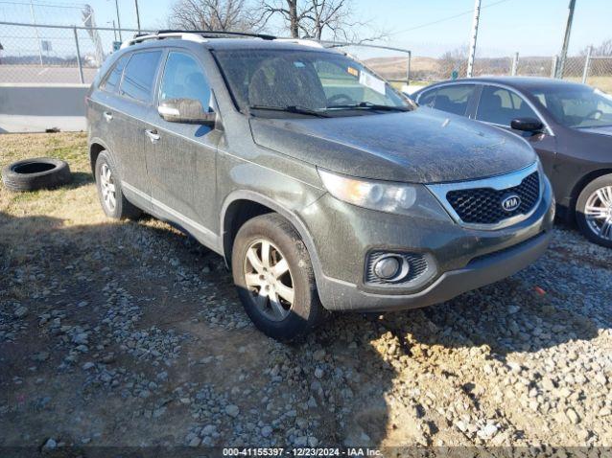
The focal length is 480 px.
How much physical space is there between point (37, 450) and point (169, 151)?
2.20 meters

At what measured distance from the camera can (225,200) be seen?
10.4ft

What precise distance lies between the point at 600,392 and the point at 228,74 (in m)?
3.09

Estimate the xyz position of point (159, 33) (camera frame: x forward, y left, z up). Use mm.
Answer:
(4445, 1360, 1824)

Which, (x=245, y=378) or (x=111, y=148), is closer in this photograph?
(x=245, y=378)

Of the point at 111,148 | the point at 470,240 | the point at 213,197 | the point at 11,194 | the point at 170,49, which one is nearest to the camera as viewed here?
the point at 470,240

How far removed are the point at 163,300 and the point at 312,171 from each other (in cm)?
181

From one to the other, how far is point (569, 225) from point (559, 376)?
288cm

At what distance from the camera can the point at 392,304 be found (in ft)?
8.38

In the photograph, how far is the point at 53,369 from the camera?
9.55ft

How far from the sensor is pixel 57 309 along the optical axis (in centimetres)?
358

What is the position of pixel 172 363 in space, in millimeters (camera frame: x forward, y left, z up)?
(2975, 833, -839)

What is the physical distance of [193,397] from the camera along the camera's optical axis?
270 cm

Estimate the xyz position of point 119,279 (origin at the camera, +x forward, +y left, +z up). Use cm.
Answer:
(404, 158, -43)

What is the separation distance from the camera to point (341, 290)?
260 cm

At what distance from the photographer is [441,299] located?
2619mm

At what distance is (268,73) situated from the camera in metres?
3.51

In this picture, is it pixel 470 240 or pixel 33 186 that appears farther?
pixel 33 186

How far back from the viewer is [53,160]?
275 inches

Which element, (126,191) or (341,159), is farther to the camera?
(126,191)

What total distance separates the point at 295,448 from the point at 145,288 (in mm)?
2052

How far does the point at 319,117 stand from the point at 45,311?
246cm

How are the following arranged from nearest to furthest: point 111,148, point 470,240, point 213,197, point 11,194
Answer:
point 470,240
point 213,197
point 111,148
point 11,194
